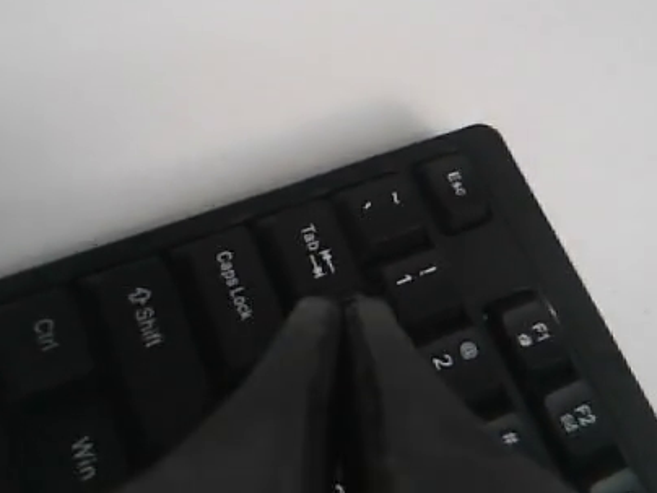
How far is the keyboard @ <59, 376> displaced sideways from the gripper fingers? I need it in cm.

5.3 cm to the left, roughly.

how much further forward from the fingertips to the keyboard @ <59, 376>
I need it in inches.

1.2 in from the fingertips.

